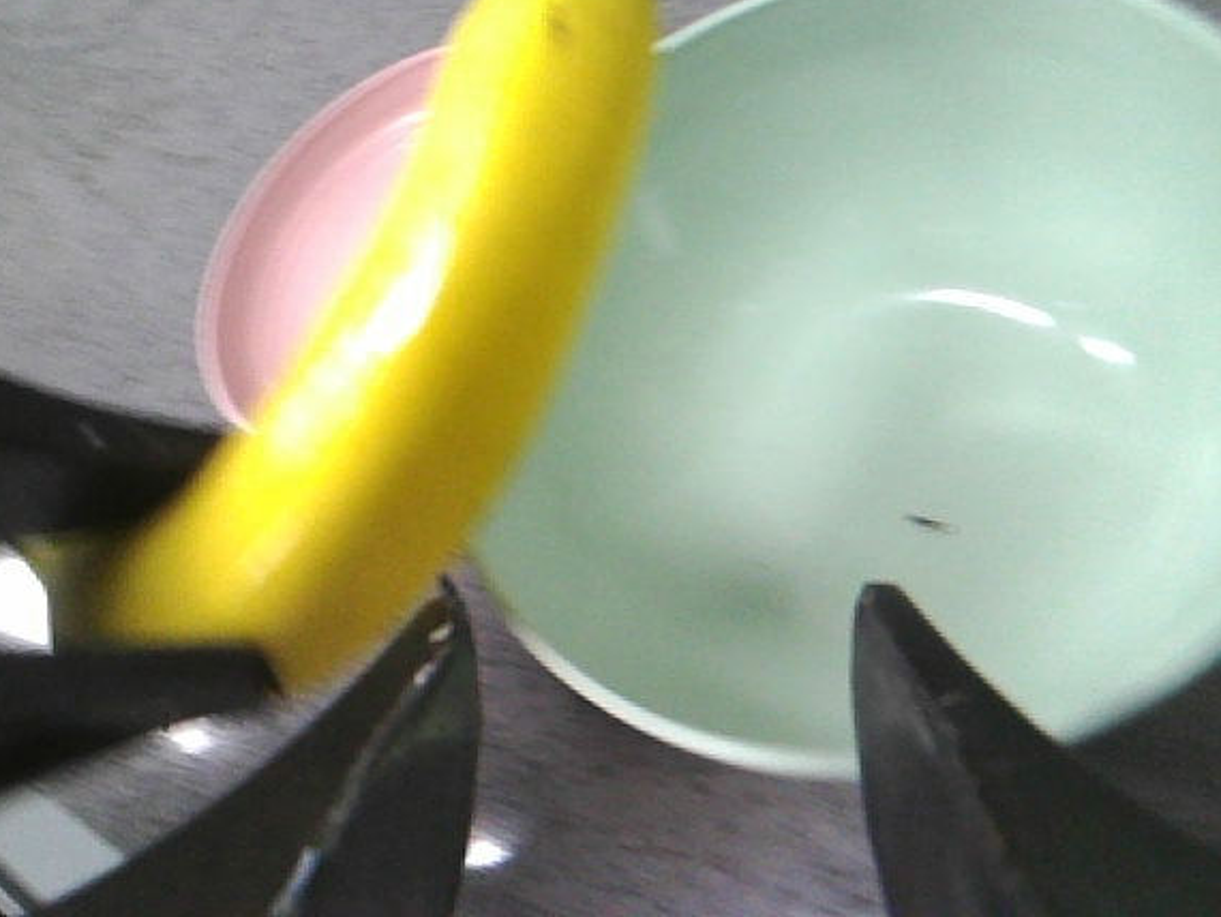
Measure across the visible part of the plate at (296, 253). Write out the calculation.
Physical size ~ 15.7 cm
Edges: (201, 379), (399, 62)
Size in pixels = sqrt((399 - 201)**2 + (379 - 62)**2) = 374 px
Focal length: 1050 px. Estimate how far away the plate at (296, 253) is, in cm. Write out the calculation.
Distance = focal length * physical size / size in pixels = 1050 * 15.7 / 374 = 44.1 cm
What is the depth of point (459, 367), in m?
0.17
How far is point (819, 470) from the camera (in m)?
0.30
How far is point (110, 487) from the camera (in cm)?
18.7
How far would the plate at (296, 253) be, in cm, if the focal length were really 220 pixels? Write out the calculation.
Distance = focal length * physical size / size in pixels = 220 * 15.7 / 374 = 9.2 cm
